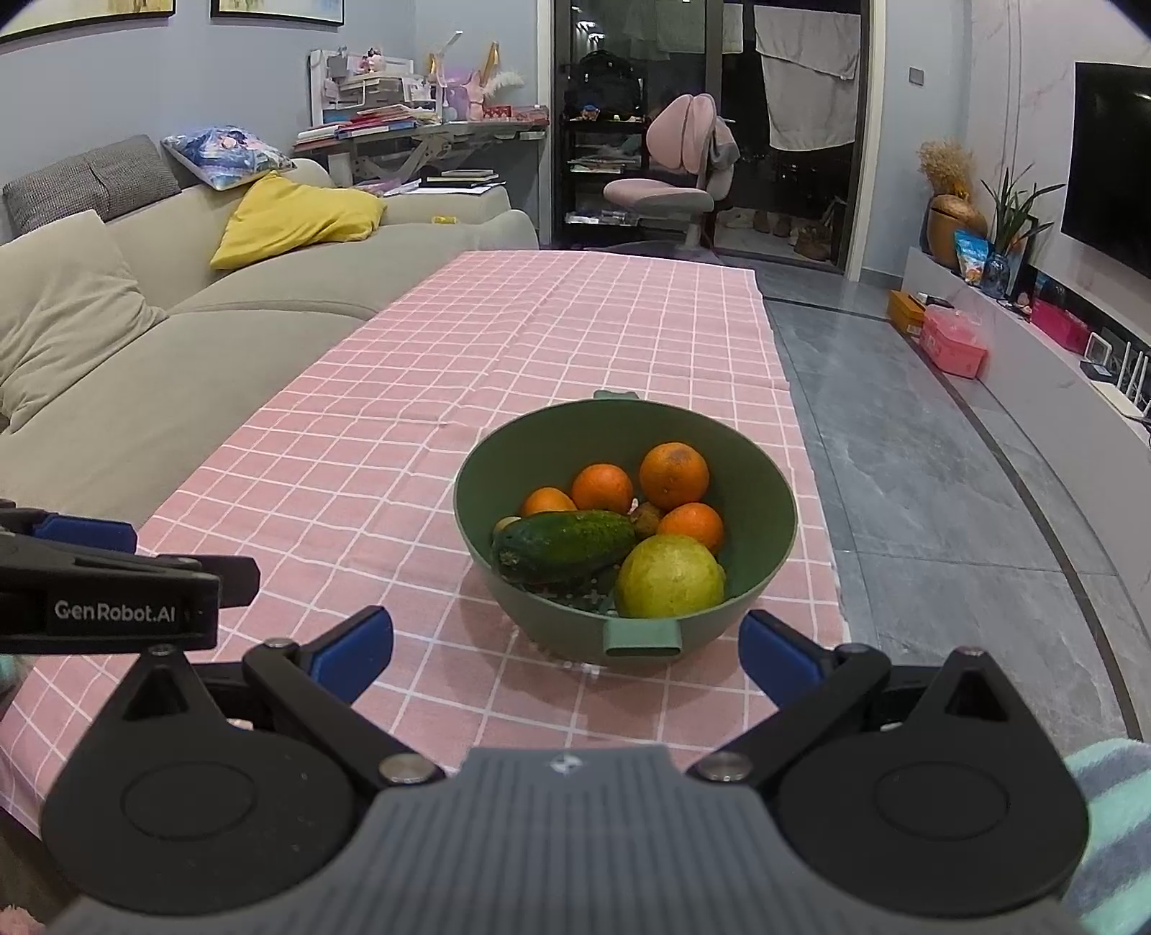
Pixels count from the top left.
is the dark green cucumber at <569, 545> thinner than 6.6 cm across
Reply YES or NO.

YES

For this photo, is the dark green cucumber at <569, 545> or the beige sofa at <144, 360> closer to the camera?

The dark green cucumber is closer.

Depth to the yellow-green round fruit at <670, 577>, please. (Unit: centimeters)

The depth is 27.2 cm.

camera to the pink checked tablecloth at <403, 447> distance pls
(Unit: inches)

18.7 in.

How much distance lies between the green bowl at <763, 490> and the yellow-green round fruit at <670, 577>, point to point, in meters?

Estimated: 0.099 m.

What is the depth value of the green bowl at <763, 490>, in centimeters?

It's 32.5 cm away.

